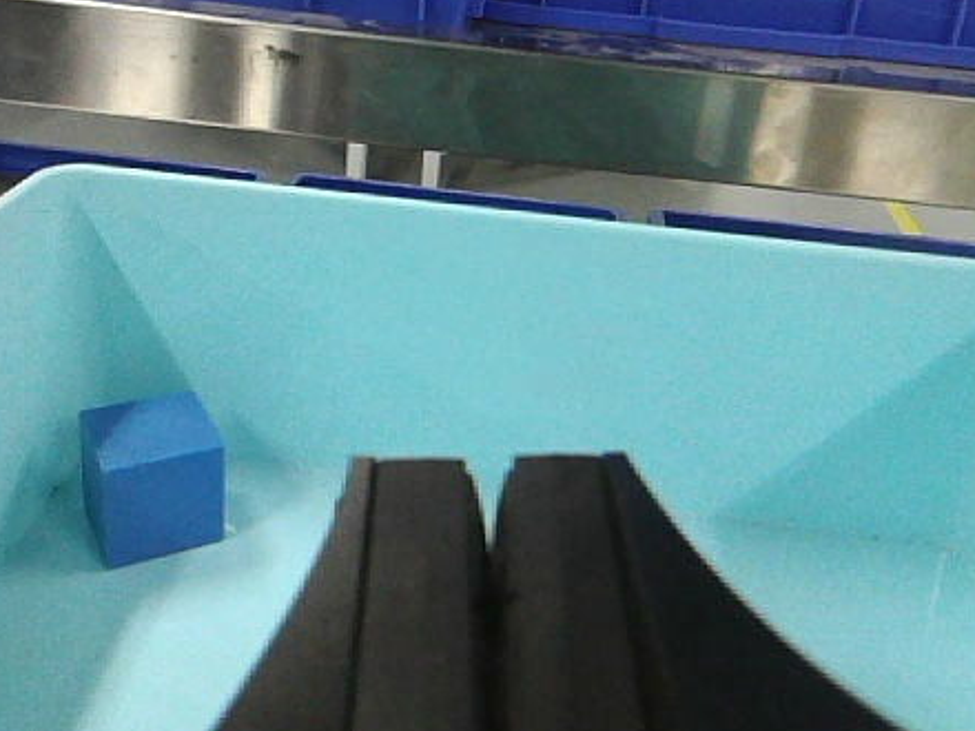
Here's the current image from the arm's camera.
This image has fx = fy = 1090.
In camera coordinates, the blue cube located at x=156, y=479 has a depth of 0.315 m.
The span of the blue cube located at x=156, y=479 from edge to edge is 0.042 m.
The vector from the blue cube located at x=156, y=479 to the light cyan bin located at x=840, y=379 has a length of 0.214 m.
